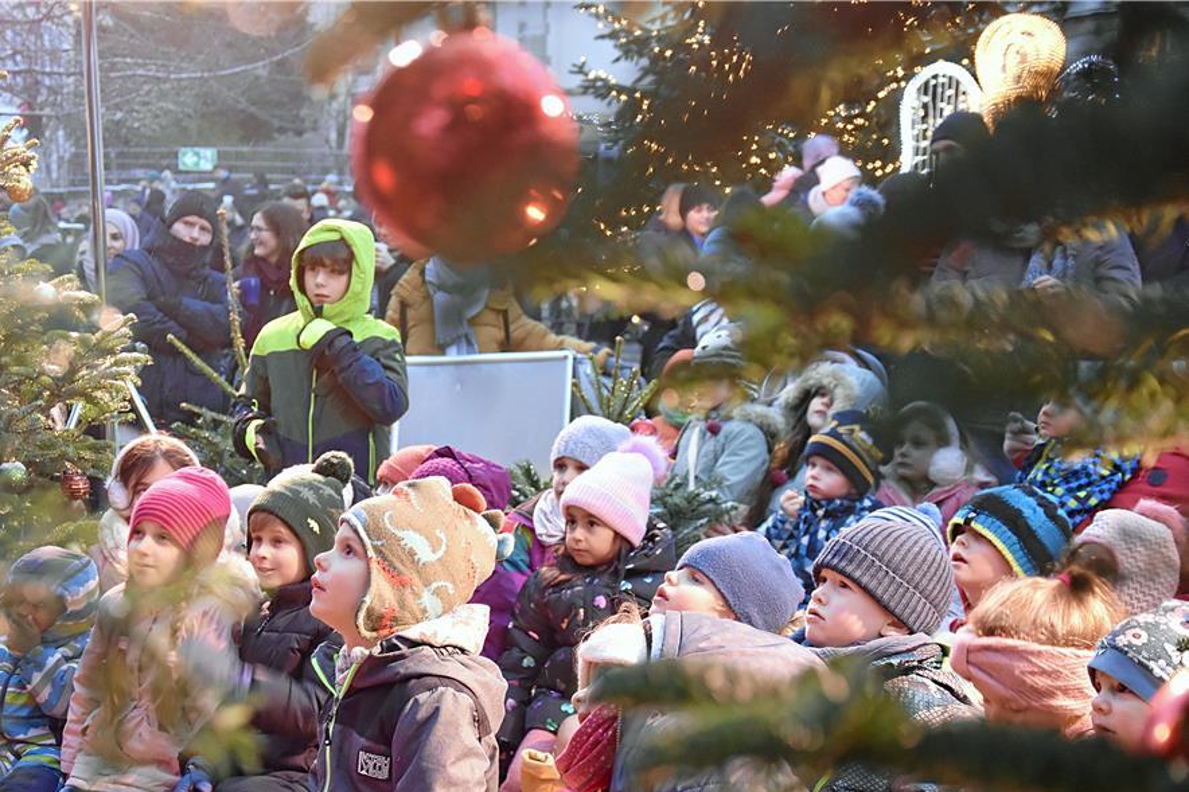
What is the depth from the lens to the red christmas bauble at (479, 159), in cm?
91.2
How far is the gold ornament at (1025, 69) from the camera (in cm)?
98.0
